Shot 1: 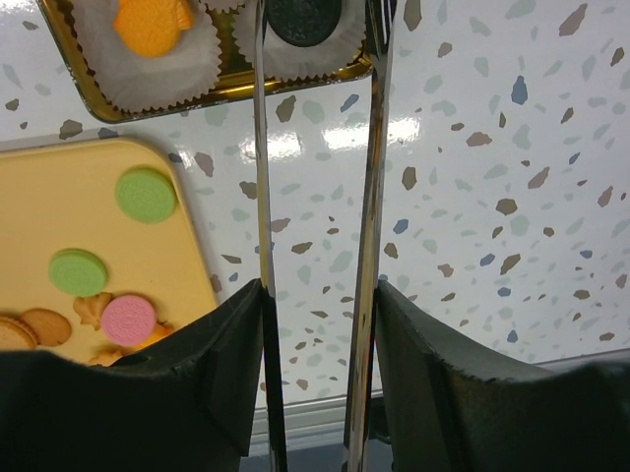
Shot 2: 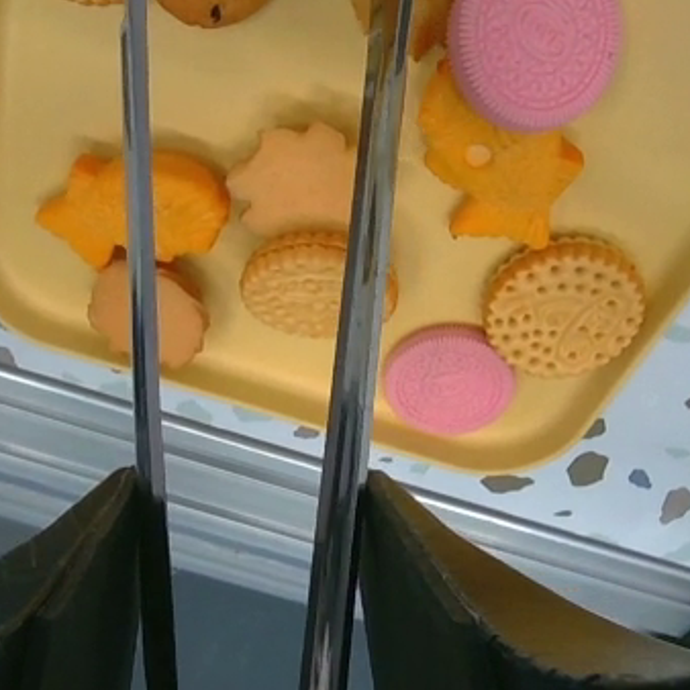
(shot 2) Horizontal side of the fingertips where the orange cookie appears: right
